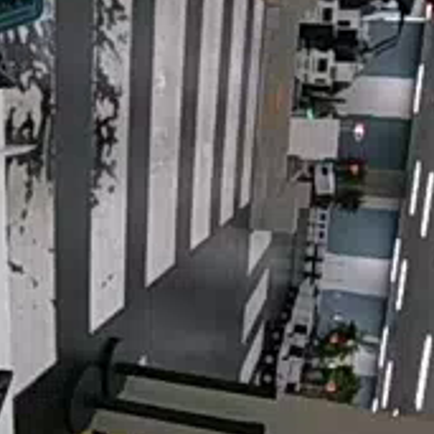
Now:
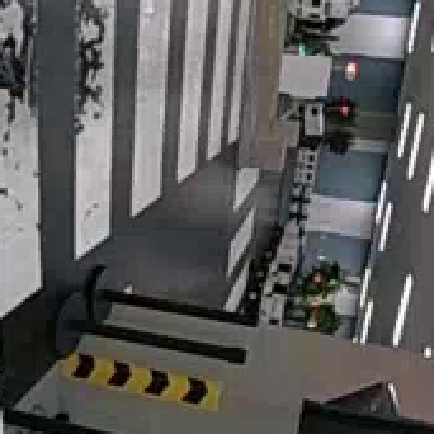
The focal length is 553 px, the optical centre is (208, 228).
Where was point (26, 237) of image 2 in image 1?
[42, 314]
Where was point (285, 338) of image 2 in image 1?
[304, 410]
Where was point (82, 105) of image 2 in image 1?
[97, 179]
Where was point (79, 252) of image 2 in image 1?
[94, 325]
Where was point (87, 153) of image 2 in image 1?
[102, 226]
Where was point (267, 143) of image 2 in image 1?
[279, 205]
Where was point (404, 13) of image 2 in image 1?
[409, 75]
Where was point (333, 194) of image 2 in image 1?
[347, 252]
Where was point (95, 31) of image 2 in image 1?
[110, 109]
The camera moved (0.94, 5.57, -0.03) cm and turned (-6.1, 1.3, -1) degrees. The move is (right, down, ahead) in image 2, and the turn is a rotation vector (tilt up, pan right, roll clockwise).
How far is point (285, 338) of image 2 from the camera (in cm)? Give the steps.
Same point in image 1: (304, 410)
Lens distortion: small
With the camera's turn undone = (304, 410) rotated by (6.1, -1.3, 1) degrees = (286, 348)
Parallax in y = 348 - 338 = 10 px
Pixels from centre = 348 - 228 = 120 px
Depth = (focal length × move down - pixels from centre × move ahead) / parallax = (553 × 5.57 - 120 × (-0.03)) / 10 = (3080.21 - (-3.6)) / 10 = 3083.81 / 10 = 308.4 cm
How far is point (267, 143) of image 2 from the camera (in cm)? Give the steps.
Same point in image 1: (279, 205)
Lens distortion: small
With the camera's turn undone = (279, 205) rotated by (6.1, -1.3, 1) degrees = (268, 147)
Parallax in y = 147 - 143 = 4 px, too small to triangulate
Estimated depth ≈ 674.2 cm
